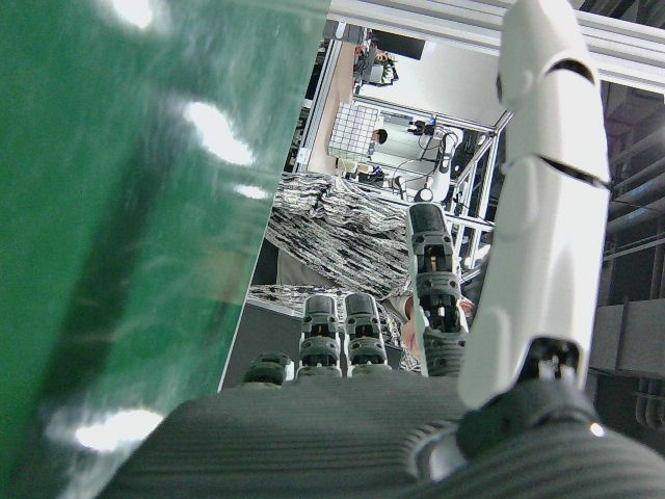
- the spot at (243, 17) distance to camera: 0.14 m
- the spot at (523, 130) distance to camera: 0.08 m
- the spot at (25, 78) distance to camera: 0.06 m
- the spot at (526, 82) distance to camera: 0.08 m
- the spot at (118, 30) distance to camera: 0.08 m
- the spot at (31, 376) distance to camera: 0.08 m
